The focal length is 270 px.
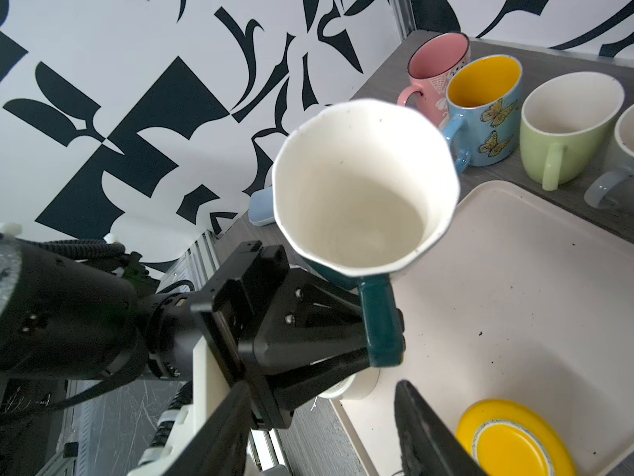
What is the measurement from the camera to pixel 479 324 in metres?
0.327

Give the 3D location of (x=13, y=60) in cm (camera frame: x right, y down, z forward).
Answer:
(-47.2, -26.0, 42.7)

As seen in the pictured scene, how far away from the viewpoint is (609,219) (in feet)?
1.007

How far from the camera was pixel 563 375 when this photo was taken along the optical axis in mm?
270

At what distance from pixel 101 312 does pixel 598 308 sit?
0.441 meters

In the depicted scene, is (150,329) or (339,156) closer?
(339,156)

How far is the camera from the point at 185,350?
163 millimetres

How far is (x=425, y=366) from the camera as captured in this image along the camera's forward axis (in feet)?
1.109

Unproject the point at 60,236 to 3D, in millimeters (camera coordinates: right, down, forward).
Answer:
(-552, -4, 585)

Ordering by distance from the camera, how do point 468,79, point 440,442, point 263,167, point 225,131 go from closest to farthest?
point 440,442 → point 468,79 → point 225,131 → point 263,167

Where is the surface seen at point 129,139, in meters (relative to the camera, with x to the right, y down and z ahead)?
(-0.380, -0.188, 0.553)

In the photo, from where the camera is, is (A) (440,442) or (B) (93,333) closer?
(A) (440,442)

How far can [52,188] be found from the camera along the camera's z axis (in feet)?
1.757

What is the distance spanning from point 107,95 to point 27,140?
0.504 feet

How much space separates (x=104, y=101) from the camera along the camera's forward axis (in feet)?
1.655

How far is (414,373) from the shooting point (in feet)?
1.118

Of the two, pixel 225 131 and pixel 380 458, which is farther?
pixel 225 131

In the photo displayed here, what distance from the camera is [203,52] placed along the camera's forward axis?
0.536 m

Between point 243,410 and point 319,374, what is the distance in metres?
0.074

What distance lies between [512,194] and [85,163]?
75.6 centimetres

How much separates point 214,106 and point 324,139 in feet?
1.851

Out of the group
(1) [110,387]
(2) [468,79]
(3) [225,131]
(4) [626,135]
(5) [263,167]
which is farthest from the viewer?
(5) [263,167]

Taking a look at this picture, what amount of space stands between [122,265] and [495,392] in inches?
14.81
